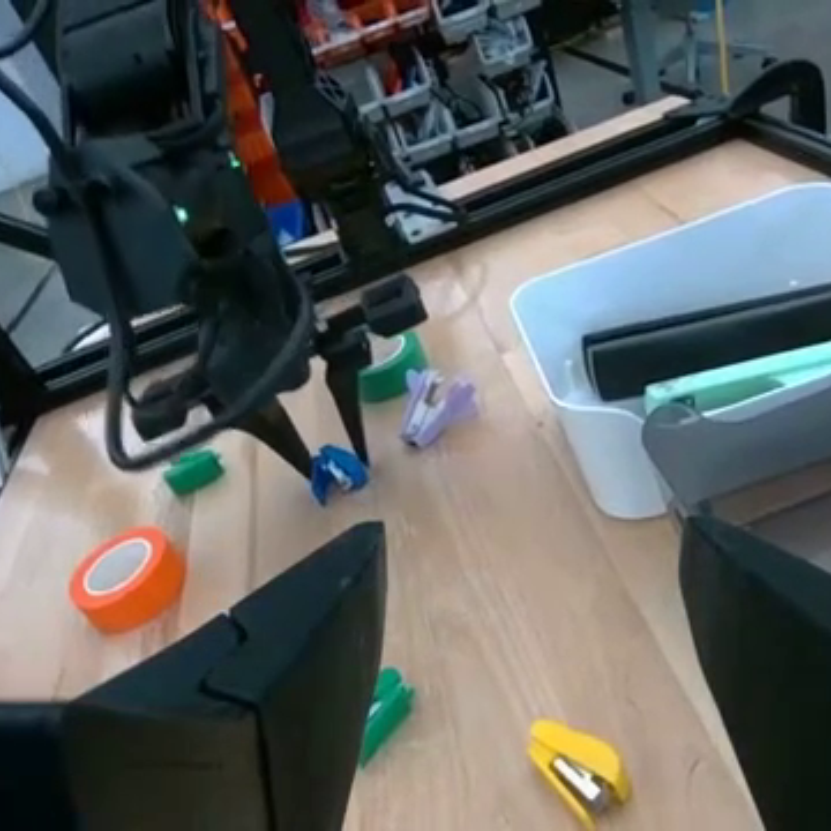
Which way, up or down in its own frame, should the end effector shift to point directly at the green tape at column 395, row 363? down
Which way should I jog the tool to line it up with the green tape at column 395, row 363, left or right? left
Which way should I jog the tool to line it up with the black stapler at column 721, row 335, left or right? right
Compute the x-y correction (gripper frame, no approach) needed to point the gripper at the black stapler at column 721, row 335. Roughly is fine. right: 13 cm, down: 4 cm
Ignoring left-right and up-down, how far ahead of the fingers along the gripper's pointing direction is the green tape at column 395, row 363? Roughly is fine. about 41 cm
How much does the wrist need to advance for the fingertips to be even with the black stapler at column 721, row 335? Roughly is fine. about 29 cm
